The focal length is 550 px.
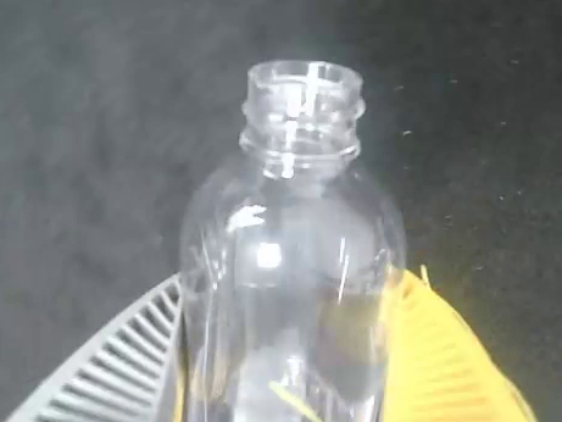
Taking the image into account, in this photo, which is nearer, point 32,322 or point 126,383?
point 126,383

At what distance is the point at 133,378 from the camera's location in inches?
3.72

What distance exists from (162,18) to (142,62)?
13 millimetres

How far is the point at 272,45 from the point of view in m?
0.15

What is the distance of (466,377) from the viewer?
0.314 feet

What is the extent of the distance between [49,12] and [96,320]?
99 millimetres

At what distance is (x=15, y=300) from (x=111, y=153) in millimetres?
64

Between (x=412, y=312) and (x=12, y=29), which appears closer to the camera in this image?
(x=412, y=312)

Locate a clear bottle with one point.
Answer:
[293, 196]

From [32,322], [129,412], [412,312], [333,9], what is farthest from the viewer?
[32,322]

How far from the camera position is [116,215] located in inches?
6.78

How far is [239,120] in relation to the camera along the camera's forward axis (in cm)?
15.9

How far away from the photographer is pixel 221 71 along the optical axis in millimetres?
153

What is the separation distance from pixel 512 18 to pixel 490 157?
0.04 m

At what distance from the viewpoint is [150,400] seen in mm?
91

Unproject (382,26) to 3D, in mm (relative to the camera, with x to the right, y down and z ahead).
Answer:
(27, -49, 147)

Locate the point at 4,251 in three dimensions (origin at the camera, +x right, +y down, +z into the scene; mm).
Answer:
(-88, 13, 178)

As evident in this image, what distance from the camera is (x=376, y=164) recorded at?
163 millimetres
